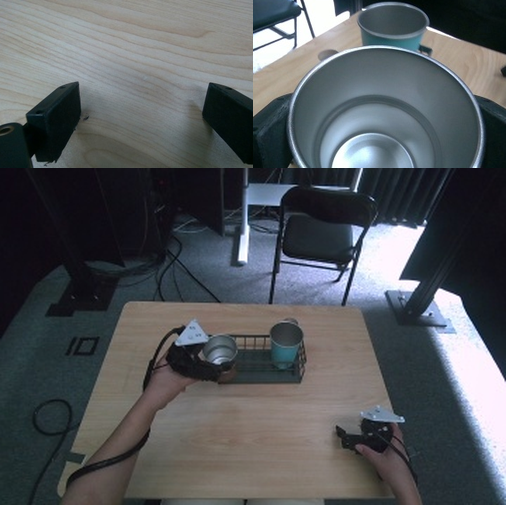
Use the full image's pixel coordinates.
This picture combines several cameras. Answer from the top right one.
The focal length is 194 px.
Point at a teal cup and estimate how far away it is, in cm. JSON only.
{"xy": [393, 27], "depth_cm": 27.4}
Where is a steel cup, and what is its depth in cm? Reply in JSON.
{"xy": [386, 127], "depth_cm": 13.1}
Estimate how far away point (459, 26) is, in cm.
122.8
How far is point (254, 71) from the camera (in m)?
1.337
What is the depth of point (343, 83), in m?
0.107
